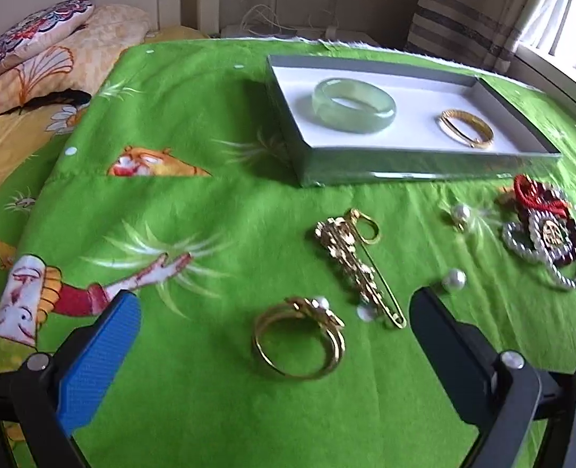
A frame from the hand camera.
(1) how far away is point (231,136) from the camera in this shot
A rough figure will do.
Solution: Estimated at 25 centimeters.
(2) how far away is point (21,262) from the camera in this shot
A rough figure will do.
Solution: Estimated at 15 centimeters.
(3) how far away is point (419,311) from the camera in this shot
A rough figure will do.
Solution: Estimated at 10 centimeters.
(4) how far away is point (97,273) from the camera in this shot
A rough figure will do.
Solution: Estimated at 16 centimeters.
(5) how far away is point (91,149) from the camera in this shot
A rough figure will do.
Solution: Estimated at 22 centimeters.
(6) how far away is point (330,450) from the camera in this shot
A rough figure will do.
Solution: Estimated at 12 centimeters.
